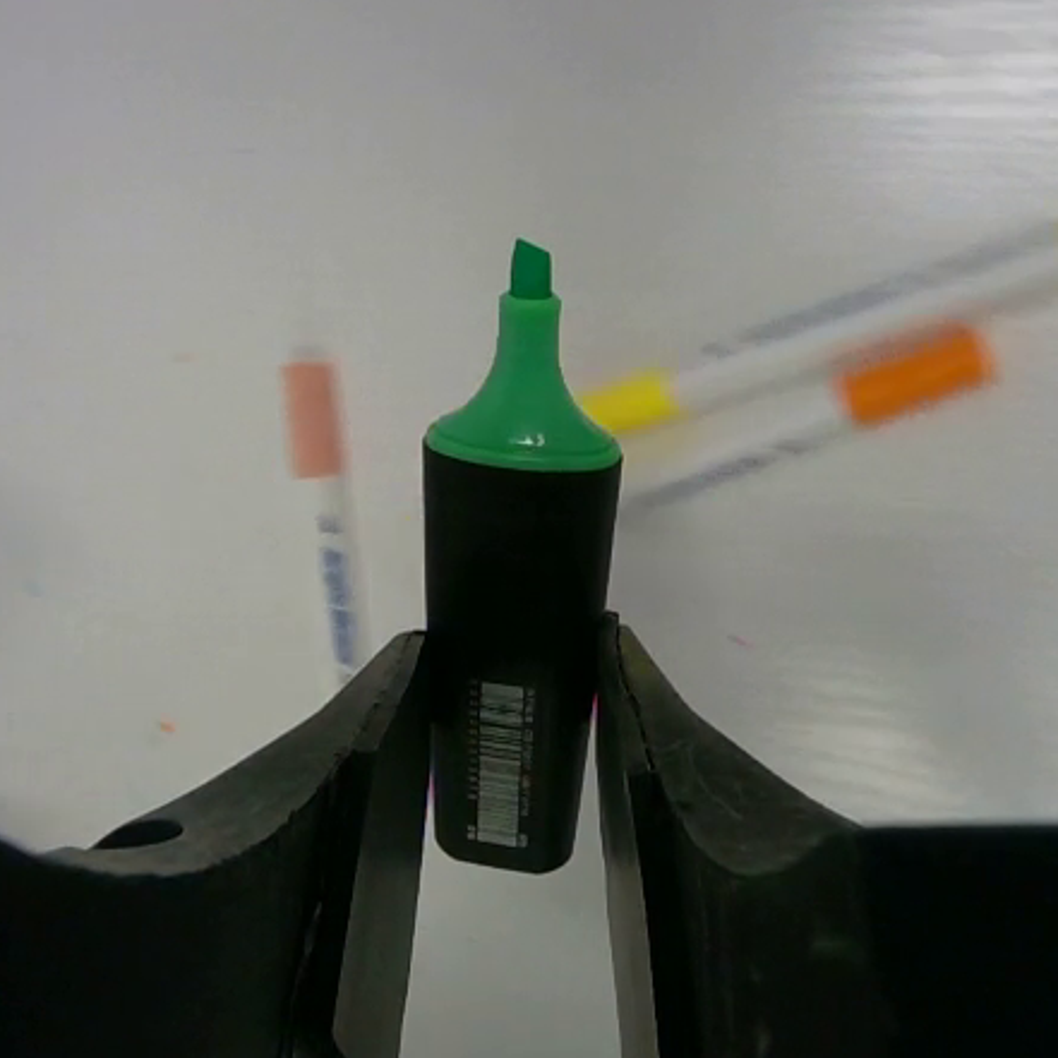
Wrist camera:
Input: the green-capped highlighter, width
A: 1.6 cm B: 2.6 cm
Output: B: 2.6 cm
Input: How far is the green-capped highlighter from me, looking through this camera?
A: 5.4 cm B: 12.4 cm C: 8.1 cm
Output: B: 12.4 cm
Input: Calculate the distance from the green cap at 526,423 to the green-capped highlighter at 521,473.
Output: 0.7 cm
